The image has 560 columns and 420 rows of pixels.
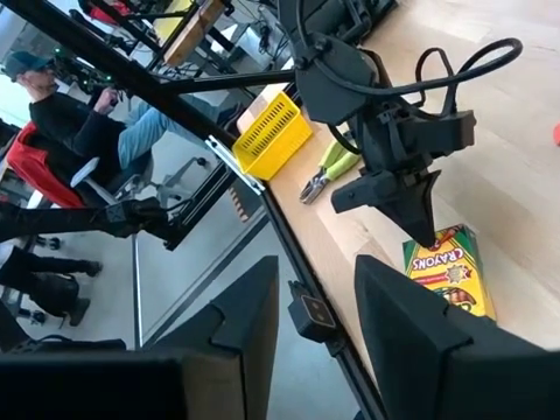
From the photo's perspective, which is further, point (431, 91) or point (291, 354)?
point (291, 354)

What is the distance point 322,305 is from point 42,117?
7.366 feet

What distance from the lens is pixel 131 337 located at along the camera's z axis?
2622mm

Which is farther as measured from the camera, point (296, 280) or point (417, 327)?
point (296, 280)

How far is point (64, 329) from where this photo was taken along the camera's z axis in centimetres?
358.0

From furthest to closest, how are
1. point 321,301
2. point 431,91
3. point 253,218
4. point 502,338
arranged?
point 253,218, point 431,91, point 321,301, point 502,338

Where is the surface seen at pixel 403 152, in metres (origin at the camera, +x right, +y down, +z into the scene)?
(0.111, -0.052, 0.342)

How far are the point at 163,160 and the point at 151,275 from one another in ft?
3.149

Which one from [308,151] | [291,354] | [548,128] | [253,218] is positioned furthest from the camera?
[253,218]

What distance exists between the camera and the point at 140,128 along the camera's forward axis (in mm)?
2205

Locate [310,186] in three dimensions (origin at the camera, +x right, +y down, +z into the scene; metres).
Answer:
(0.050, -0.039, 0.613)

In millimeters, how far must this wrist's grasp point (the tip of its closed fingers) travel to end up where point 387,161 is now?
262

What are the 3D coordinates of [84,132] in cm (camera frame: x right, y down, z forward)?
(-111.4, -44.2, 216.4)

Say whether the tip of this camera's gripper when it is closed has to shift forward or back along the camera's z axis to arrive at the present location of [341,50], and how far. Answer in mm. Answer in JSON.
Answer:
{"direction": "forward", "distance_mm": 198}

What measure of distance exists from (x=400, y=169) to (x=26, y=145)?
8.444 ft

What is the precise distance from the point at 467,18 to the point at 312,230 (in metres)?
0.390

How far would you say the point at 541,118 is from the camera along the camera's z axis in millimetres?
404

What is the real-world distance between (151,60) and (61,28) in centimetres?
150.1

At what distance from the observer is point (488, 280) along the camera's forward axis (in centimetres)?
37.0

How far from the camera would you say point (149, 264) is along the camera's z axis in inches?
116.63

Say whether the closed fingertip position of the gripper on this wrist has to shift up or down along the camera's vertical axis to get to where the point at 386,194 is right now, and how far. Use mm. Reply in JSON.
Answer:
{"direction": "up", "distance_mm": 31}

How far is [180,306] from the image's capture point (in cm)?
237.9

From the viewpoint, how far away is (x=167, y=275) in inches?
105.32

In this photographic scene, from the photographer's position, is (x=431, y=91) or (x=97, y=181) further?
(x=97, y=181)

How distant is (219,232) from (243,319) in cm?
241.9

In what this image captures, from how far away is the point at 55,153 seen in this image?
2.279 meters

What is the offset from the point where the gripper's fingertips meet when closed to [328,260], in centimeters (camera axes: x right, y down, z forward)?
(5.6, 5.3, 42.3)
